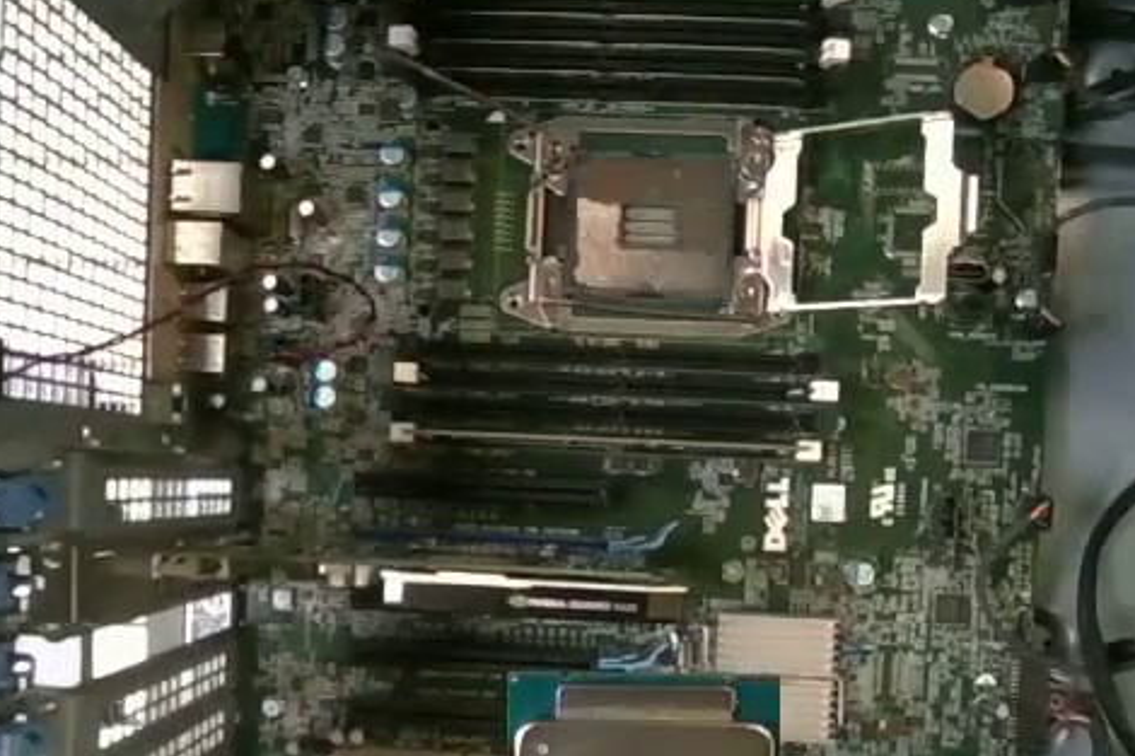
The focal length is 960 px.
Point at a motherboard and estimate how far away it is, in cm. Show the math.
Position in the image: (645, 373)
Edges: (242, 410), (1042, 410)
Span in pixels = 1042 - 242 = 800 px
True span ≈ 28.8 cm
Distance = focal length × true span / span in pixels = 960 × 28.8 / 800 = 34.6 cm
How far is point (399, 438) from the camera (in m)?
0.327
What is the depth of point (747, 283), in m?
0.336
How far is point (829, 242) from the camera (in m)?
0.339
